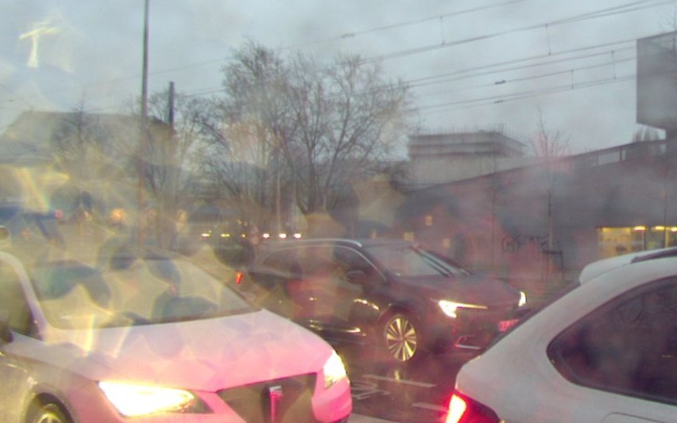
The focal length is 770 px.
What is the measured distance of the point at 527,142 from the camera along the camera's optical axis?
25638 mm

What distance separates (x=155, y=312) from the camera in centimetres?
641

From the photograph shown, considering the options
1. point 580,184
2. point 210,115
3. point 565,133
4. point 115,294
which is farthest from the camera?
point 210,115

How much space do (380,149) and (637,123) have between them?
39.5 metres

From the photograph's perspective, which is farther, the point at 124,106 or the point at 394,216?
the point at 124,106

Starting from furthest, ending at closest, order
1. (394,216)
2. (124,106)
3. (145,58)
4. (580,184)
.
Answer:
(124,106), (394,216), (580,184), (145,58)

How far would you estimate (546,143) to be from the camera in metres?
25.2

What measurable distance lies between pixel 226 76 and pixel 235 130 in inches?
573

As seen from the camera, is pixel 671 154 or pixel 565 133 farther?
pixel 671 154

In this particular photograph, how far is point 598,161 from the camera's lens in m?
45.0

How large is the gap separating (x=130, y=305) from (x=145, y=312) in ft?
0.41

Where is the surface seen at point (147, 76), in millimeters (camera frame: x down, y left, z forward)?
(-3331, 4716, 20917)

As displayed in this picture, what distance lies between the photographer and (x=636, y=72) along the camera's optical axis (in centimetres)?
4303

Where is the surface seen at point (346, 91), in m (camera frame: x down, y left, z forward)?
(-11.94, -1.11, 80.19)

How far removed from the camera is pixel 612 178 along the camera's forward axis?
4412 cm

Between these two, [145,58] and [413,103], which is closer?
[145,58]

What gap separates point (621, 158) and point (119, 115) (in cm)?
5077

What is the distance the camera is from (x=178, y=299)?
6.54 metres

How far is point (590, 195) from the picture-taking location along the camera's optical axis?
4550 centimetres

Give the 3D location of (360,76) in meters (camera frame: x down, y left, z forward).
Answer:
(-13.52, -2.52, 80.89)

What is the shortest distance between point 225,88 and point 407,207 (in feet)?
64.4

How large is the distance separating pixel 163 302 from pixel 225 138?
61.6 meters

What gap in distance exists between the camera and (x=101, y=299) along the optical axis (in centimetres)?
729
